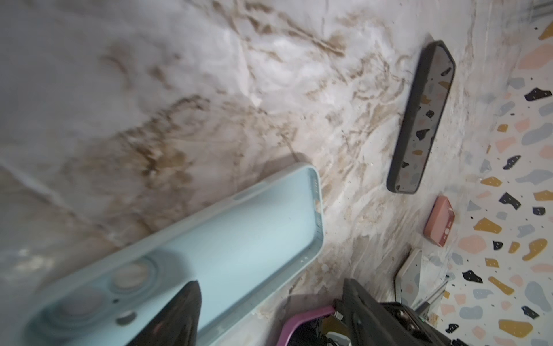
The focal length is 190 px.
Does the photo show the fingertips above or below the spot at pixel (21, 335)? Above
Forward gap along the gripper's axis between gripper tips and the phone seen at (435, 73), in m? Roughly 0.166 m
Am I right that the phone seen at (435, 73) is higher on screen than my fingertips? Yes
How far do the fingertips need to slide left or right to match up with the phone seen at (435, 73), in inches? Right by 6.8 in
